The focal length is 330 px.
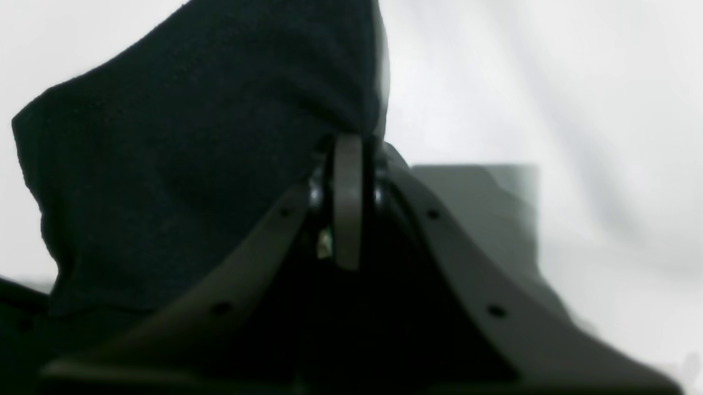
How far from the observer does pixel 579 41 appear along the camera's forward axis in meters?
0.108

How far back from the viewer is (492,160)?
0.123 meters

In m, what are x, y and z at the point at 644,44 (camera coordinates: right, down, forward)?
(0.095, -0.049, 0.104)

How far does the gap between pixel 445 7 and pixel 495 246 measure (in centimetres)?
9.0

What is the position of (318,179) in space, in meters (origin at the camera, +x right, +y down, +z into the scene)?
(-0.010, -0.005, 0.097)

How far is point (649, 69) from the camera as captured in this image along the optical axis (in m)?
0.104

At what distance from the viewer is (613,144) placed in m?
0.111

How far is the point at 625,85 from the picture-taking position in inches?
4.21

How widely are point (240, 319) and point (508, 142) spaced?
10.6 centimetres

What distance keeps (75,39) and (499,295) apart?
8.04 inches

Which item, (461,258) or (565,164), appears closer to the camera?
(461,258)

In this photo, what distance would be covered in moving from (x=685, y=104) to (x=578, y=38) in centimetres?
4.0

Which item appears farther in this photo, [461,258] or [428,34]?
[428,34]

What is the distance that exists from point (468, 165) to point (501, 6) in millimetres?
56

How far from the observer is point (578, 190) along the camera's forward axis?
11.6 cm

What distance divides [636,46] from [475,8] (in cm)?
5.3

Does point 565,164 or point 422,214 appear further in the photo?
point 565,164

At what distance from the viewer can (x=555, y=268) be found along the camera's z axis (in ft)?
0.402

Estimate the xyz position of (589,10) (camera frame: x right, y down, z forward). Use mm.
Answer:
(78, -62, 106)

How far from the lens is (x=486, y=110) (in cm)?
12.0

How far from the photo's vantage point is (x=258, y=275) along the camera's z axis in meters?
0.067
